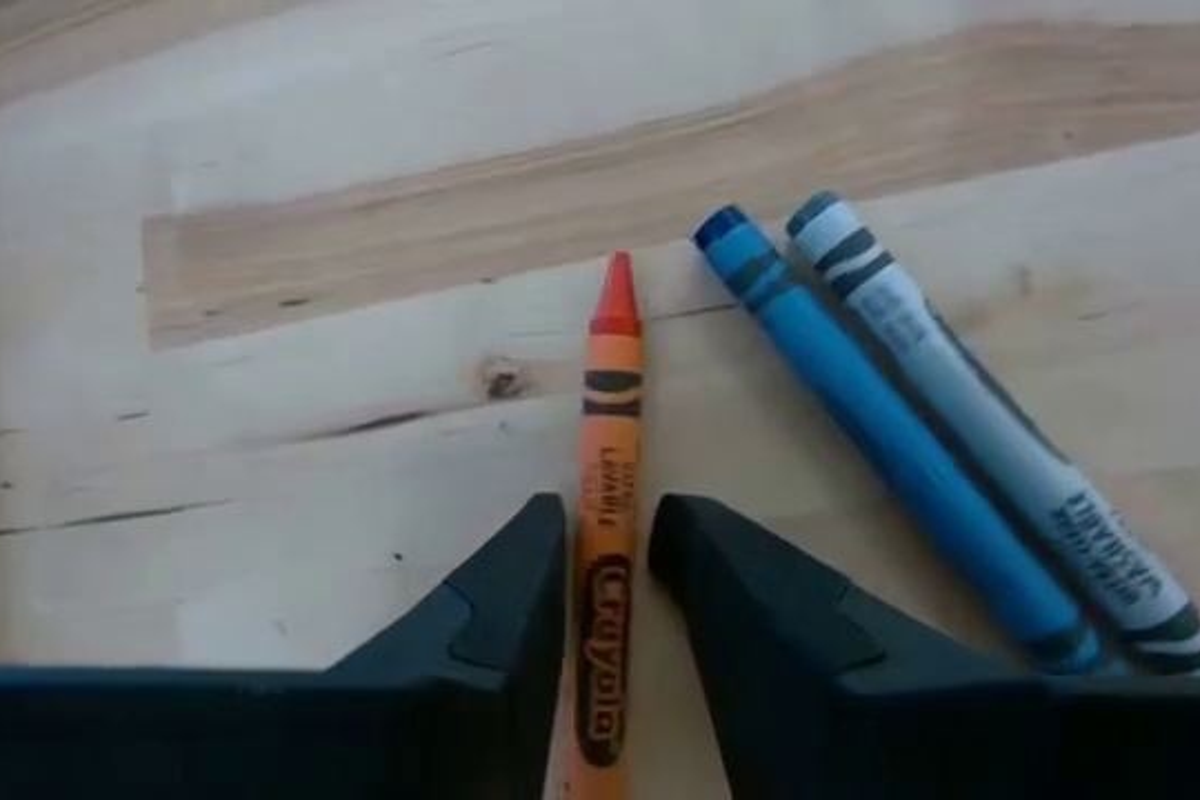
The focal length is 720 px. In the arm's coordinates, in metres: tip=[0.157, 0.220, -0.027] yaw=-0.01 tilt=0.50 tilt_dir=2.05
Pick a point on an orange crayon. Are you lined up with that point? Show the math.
Orange crayon: at (607, 545)
Where the gripper would land: (633, 531)
Gap right in the picture ~ 0.001 m
Gap up in the picture ~ 0.000 m
Picture right, in the arm's axes = (cos(yaw), sin(yaw)) = (cos(-0.01), sin(-0.01)) = (1.000, -0.010)
Picture up, in the arm's axes = (-sin(yaw), cos(yaw)) = (0.010, 1.000)
Move = gap right * picture right + gap up * picture up = 0.001 * (1.000, -0.010) + 0.000 * (0.010, 1.000) = (0.001, 0.000) m
Target = tip + move = (0.157, 0.220) + (0.001, 0.000) = (0.158, 0.220) m
Distance to move = sqrt(0.001**2 + 0.000**2) = 0.001 m
Lined up (within 0.02 m)? 0.001 < 0.02, so yes
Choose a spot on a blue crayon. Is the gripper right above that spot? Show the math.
Blue crayon: at (881, 441)
Where the gripper would land: (633, 531)
Gap right in the picture ~ 0.033 m
Gap up in the picture ~ 0.012 m
Picture right, in the arm's axes = (cos(yaw), sin(yaw)) = (cos(-0.01), sin(-0.01)) = (1.000, -0.010)
Picture up, in the arm's axes = (-sin(yaw), cos(yaw)) = (0.010, 1.000)
Move = gap right * picture right + gap up * picture up = 0.033 * (1.000, -0.010) + 0.012 * (0.010, 1.000) = (0.033, 0.012) m
Target = tip + move = (0.157, 0.220) + (0.033, 0.012) = (0.190, 0.232) m
Distance to move = sqrt(0.033**2 + 0.012**2) = 0.035 m
Lined up (within 0.02 m)? 0.035 >= 0.02, so no
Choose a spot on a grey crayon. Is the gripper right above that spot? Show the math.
Grey crayon: at (990, 434)
Where the gripper would land: (633, 531)
Gap right in the picture ~ 0.044 m
Gap up in the picture ~ 0.012 m
Picture right, in the arm's axes = (cos(yaw), sin(yaw)) = (cos(-0.01), sin(-0.01)) = (1.000, -0.010)
Picture up, in the arm's axes = (-sin(yaw), cos(yaw)) = (0.010, 1.000)
Move = gap right * picture right + gap up * picture up = 0.044 * (1.000, -0.010) + 0.012 * (0.010, 1.000) = (0.044, 0.012) m
Target = tip + move = (0.157, 0.220) + (0.044, 0.012) = (0.201, 0.232) m
Distance to move = sqrt(0.044**2 + 0.012**2) = 0.046 m
Lined up (within 0.02 m)? 0.046 >= 0.02, so no
